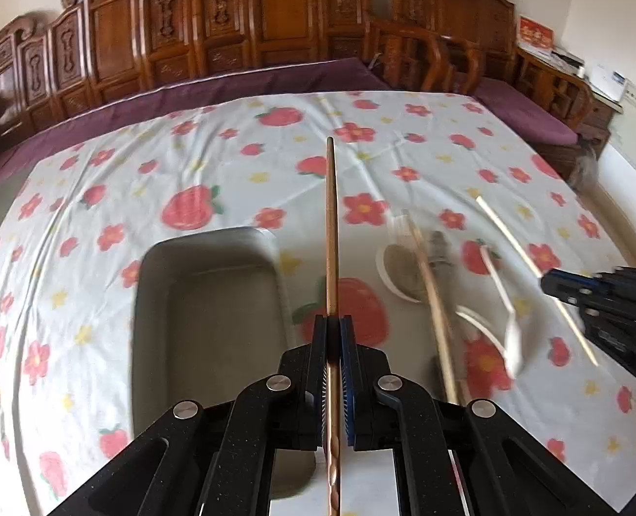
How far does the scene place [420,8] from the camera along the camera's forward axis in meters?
0.893

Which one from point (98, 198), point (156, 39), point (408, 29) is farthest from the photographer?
point (156, 39)

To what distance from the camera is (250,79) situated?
0.880 meters

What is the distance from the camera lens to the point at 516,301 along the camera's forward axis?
10.49 inches

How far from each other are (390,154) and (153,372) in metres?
0.402

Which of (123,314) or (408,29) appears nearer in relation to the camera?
(123,314)

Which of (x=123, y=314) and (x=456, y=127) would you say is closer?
(x=123, y=314)

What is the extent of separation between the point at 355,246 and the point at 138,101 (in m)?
1.030

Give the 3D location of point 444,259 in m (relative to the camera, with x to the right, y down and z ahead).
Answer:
(0.133, 0.003, 0.298)

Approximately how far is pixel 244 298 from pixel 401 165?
282mm

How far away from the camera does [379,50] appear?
0.897m

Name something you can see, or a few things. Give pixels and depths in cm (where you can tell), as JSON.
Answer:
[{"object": "brown chopstick", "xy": [331, 230]}, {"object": "cream spoon", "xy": [509, 337], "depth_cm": 22.1}, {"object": "grey rectangular tray", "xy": [207, 308], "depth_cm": 25.9}]

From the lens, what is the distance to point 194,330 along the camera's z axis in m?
0.246

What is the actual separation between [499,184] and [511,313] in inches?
9.41

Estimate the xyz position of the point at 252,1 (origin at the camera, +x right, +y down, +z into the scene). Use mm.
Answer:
(-265, -958, 800)

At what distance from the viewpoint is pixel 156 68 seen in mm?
881

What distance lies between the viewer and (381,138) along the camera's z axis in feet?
1.453

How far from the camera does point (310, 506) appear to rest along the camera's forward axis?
0.163 metres
